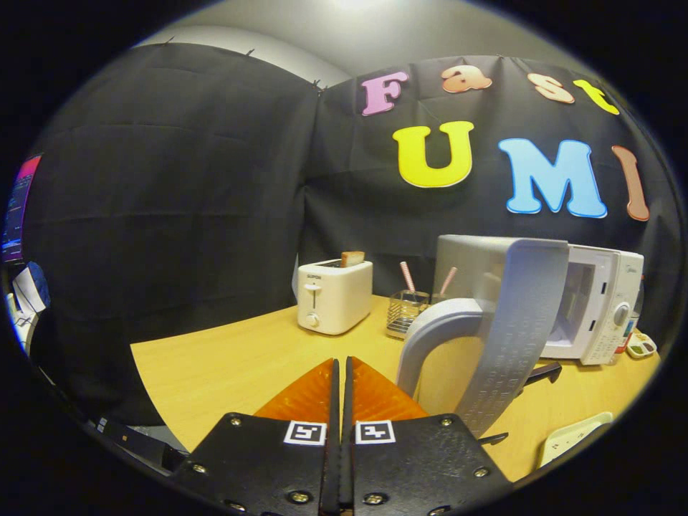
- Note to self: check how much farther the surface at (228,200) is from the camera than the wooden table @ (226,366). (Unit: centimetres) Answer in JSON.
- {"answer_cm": 44.0}
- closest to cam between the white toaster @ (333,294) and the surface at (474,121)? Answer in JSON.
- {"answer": "white toaster @ (333,294)"}
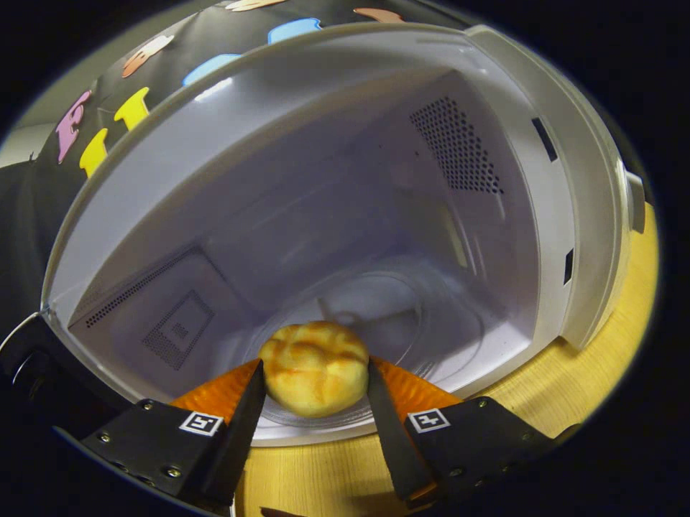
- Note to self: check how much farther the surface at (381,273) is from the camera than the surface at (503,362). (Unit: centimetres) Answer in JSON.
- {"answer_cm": 16.2}
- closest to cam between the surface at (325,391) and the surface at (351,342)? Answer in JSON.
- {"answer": "surface at (325,391)"}
